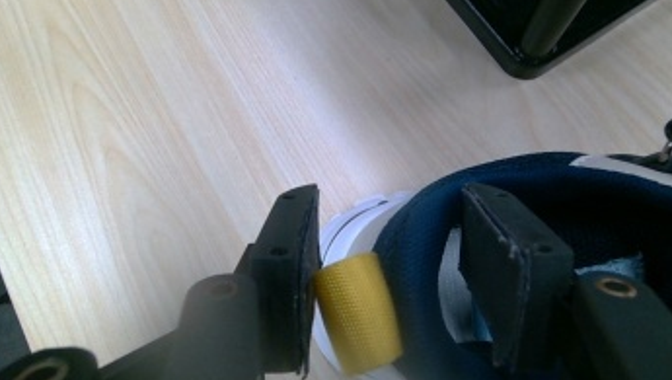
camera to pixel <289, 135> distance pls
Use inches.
approx. 8.2 inches

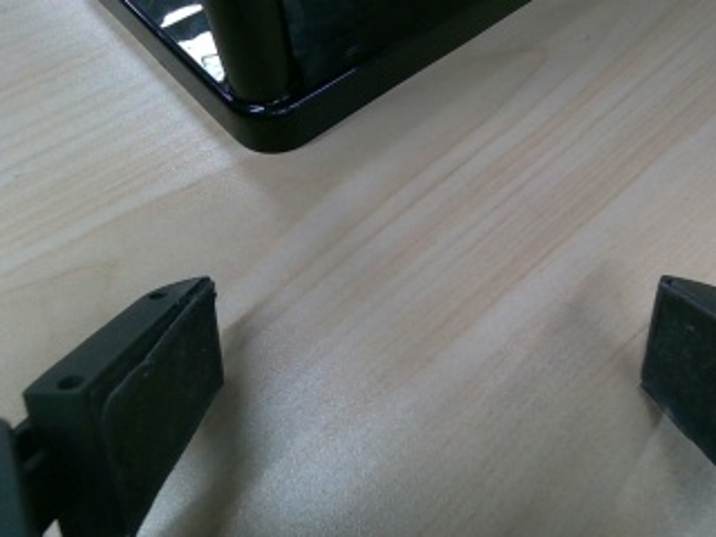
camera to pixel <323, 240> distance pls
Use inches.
approx. 4.5 inches

